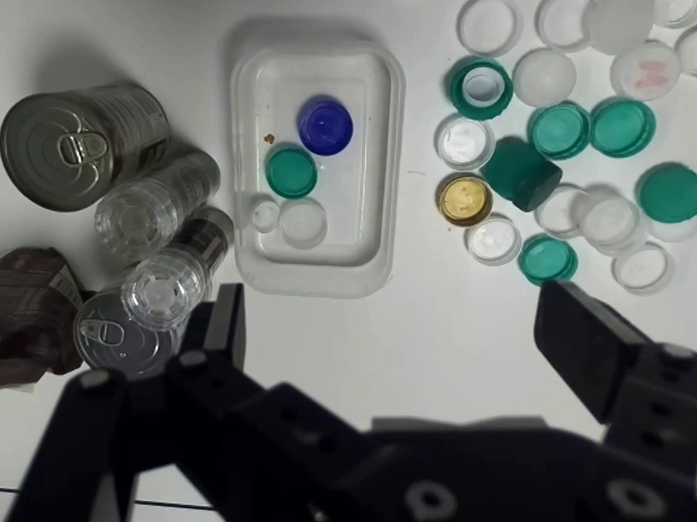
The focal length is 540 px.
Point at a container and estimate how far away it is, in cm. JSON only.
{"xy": [84, 137], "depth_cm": 32.7}
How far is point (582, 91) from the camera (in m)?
0.378
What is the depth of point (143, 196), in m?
0.315
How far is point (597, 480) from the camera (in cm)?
7.2
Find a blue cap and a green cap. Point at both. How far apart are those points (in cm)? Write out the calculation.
Blue cap: pixel (324, 121), depth ~ 40.3 cm
Green cap: pixel (624, 124), depth ~ 37.9 cm
Offset in the image plane ~ 21.1 cm
Depth offset = 40.3 - 37.9 = 2.4 cm
Distance = sqrt(offset in the image plane**2 + depth offset**2) = sqrt(21.1**2 + 2.4**2) = 21.2 cm
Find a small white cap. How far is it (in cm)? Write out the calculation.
Pixel: (648, 66)
Opposite edges: (634, 48), (658, 97)
Size in pixels = sqrt((658 - 634)**2 + (97 - 48)**2) = 55 px
True size ~ 3.7 cm
Depth = focal length * true size / size in pixels = 540 * 3.7 / 55 = 36.3 cm
